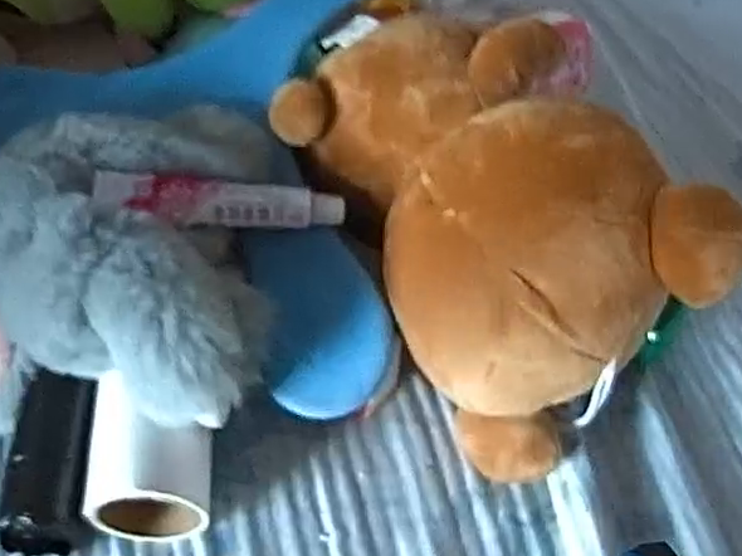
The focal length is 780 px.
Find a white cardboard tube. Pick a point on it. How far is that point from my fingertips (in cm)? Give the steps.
Where the fingertips would meet: at (299, 535), depth ≈ 12.9 cm
White cardboard tube: at (149, 476), depth ≈ 27.3 cm
Ahead = object depth − fingertip depth = 27.3 − 12.9 = 14.4 cm
Right of the fingertips ≈ -5.3 cm
Down from the fingertips ≈ 1.9 cm
Straight-line distance = √(ahead² + right² + down²) = √(14.4² + (-5.3)² + 1.9²) = 15.5 cm
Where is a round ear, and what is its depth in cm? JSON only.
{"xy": [699, 232], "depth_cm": 22.7}
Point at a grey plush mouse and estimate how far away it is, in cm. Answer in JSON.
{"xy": [78, 288], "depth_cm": 28.1}
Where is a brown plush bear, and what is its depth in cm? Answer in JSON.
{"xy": [540, 238], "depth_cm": 24.7}
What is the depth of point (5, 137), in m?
0.364
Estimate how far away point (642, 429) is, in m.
0.312
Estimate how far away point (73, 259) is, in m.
0.282
